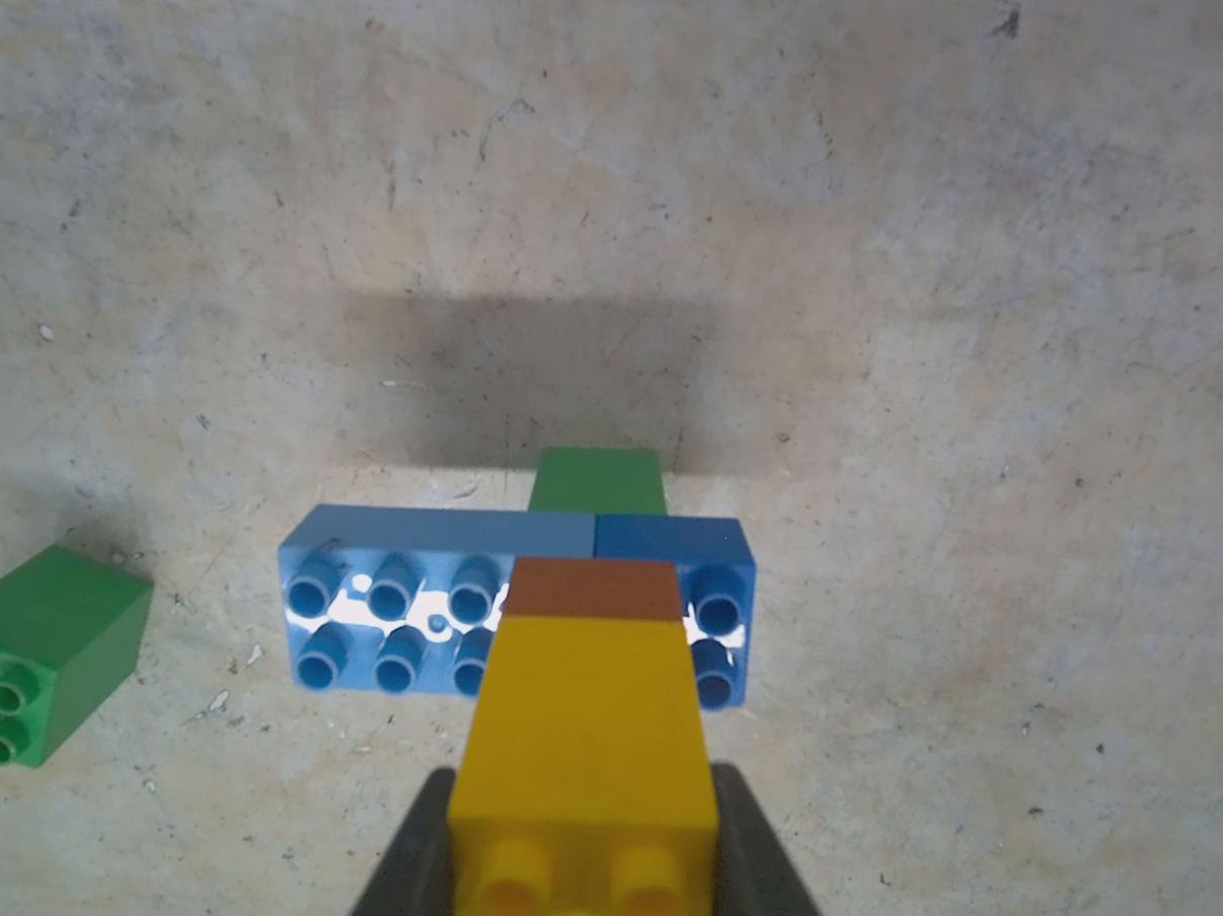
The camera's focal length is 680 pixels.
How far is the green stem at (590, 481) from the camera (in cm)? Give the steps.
Actual size ≈ 3.1 cm
Opposite edges: (534, 480), (663, 483)
Size in the image = √((663 - 534)² + (483 - 480)²) = 129 px
Depth = focal length × actual size / size in the image = 680 × 3.1 / 129 = 16.3 cm
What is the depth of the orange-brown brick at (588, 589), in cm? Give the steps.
Actual size ≈ 2.9 cm
Opposite edges: (508, 589), (679, 590)
Size in the image = √((679 - 508)² + (590 - 589)²) = 171 px
Depth = focal length × actual size / size in the image = 680 × 2.9 / 171 = 11.5 cm
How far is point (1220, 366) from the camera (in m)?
0.177
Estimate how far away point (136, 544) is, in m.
0.206
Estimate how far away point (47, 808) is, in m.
0.238
